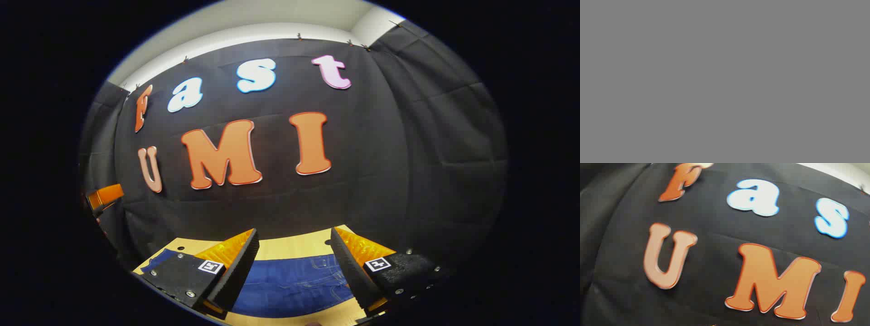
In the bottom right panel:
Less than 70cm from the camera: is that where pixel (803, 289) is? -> yes
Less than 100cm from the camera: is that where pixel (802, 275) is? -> yes
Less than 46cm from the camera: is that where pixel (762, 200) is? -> no
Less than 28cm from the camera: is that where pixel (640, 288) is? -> no
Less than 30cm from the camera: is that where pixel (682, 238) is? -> no
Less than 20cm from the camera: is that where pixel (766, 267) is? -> no
